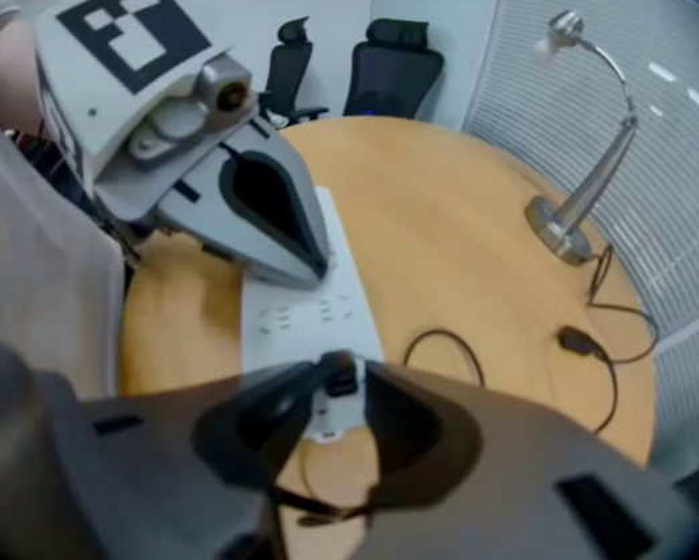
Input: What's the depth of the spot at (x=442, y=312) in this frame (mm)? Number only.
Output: 171
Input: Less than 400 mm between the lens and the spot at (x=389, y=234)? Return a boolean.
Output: true
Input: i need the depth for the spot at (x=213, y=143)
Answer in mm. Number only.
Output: 78
